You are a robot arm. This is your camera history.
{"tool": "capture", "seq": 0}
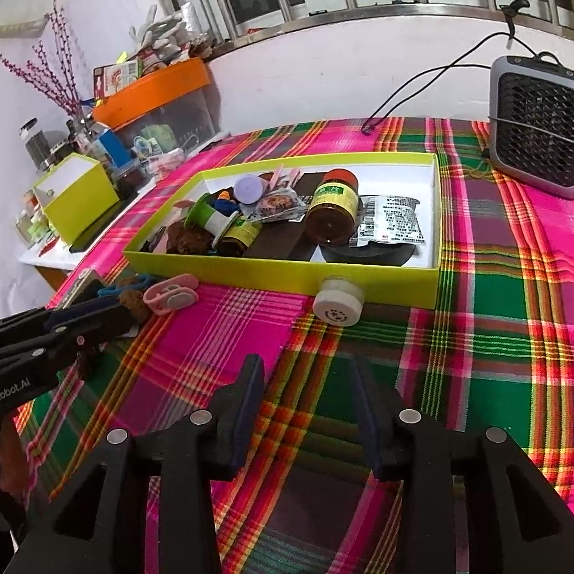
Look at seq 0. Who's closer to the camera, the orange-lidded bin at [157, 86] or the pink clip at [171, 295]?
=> pink clip
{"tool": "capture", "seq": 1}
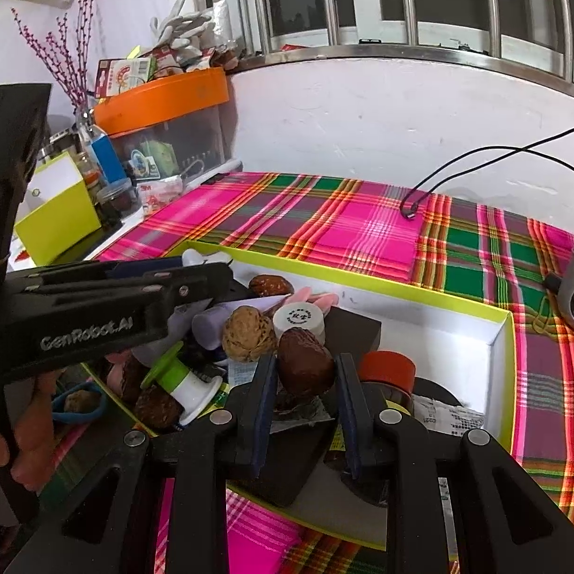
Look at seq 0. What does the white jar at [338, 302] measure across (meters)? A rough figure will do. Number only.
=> 0.03
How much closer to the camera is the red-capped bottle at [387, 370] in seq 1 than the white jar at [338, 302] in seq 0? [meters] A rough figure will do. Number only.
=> 0.03
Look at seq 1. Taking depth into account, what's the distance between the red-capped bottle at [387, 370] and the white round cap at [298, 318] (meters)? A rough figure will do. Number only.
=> 0.05
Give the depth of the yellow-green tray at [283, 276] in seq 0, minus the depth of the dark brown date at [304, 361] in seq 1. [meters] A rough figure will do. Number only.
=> 0.07
